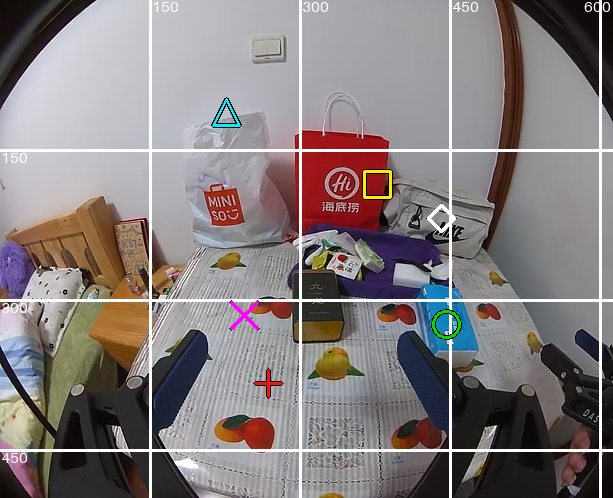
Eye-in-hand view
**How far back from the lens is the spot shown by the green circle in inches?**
Estimated at 13.3 in.

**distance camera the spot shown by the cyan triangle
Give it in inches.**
Maybe 20.8 in.

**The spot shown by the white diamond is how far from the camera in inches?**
Maybe 21.4 in.

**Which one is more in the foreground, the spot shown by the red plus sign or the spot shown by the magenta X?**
That would be the spot shown by the red plus sign.

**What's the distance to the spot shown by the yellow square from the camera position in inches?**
I'd estimate 21.6 in.

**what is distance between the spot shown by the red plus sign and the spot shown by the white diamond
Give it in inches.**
The distance is about 22.2 in.

